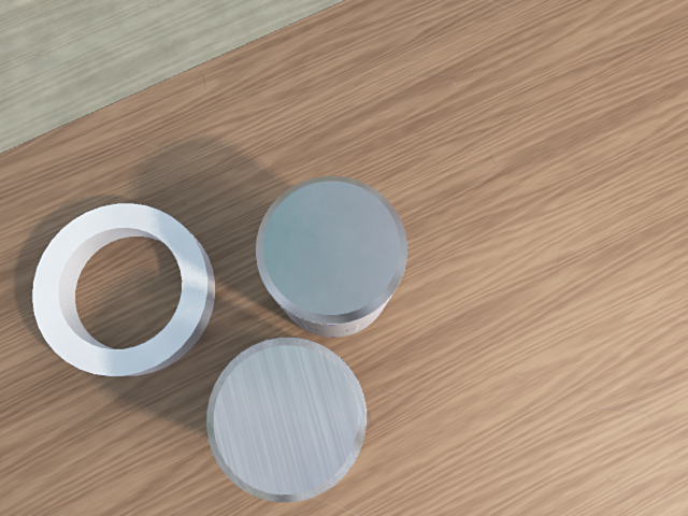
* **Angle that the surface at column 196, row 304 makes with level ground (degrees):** 0°
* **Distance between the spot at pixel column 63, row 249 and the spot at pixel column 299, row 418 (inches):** 7.9 inches
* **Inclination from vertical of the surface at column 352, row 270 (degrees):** 90°
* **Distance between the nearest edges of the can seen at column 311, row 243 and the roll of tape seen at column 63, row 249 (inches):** 1.6 inches
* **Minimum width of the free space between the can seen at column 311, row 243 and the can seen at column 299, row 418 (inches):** 0.3 inches
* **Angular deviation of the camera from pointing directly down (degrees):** 11°
